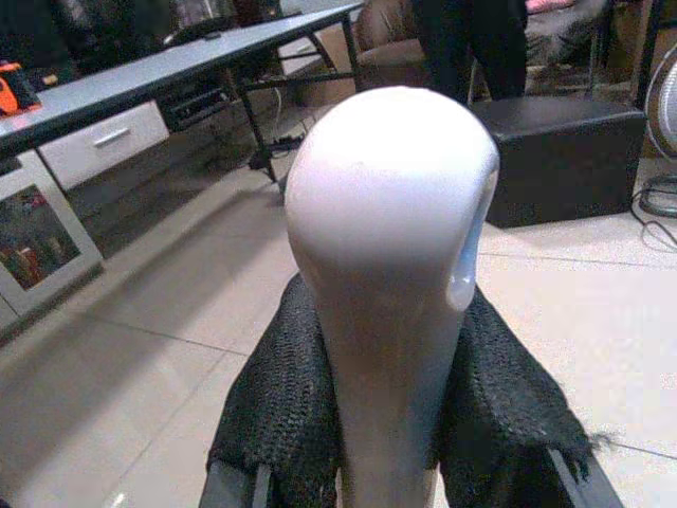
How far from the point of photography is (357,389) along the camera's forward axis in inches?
2.42

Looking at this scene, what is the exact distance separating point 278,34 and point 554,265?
2.868 ft

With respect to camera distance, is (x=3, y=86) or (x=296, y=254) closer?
(x=296, y=254)

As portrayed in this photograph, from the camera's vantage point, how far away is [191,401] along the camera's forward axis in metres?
0.955

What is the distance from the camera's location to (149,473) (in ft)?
2.728

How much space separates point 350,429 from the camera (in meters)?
0.068

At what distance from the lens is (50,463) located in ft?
2.951

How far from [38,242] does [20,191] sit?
0.170 metres

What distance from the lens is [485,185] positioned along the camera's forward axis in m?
0.064

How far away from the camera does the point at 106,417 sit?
968 mm

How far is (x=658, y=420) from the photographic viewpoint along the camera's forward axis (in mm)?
718

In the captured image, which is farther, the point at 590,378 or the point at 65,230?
the point at 65,230

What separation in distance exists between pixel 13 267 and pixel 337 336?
5.349 ft

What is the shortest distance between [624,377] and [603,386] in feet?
0.148

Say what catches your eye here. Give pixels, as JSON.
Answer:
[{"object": "broom handle", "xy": [385, 264]}]

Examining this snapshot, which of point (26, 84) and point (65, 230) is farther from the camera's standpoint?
point (65, 230)

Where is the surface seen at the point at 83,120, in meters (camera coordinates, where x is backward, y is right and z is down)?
(-0.668, -0.407, -0.210)

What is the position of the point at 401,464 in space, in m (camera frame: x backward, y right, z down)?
(-0.071, 0.010, 0.035)
